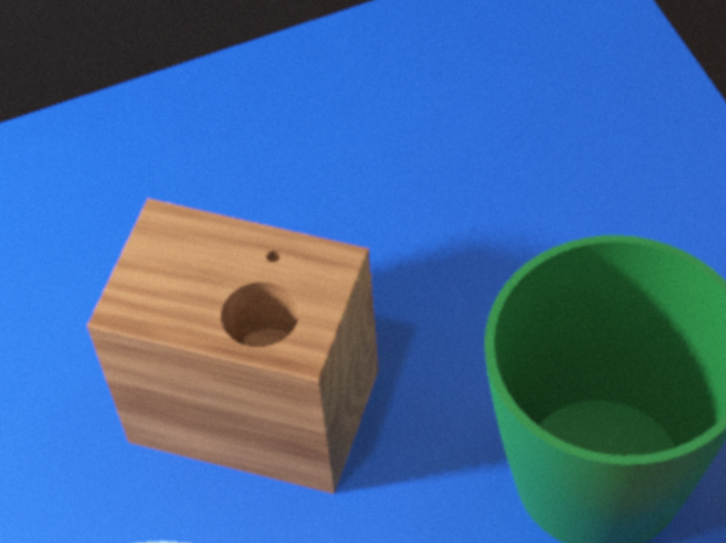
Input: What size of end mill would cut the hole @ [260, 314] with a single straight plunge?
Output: 2.6 centimetres
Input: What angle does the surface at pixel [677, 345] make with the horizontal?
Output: 82 deg
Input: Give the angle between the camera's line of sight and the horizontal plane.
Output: 54 deg
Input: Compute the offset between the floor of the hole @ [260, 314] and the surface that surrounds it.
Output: 2.9 centimetres
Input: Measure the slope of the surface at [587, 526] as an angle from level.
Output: 81 deg
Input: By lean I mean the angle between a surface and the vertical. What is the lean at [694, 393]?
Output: 9 deg
